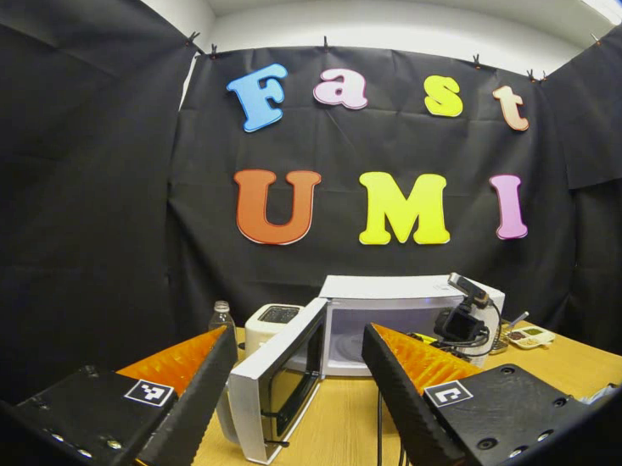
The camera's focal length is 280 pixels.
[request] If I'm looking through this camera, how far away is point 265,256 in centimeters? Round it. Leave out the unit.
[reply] 92
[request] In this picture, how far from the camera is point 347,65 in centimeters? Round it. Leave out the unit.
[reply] 97
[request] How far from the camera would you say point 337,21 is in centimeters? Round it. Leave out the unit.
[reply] 142
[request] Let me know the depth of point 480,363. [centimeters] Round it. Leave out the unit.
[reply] 43
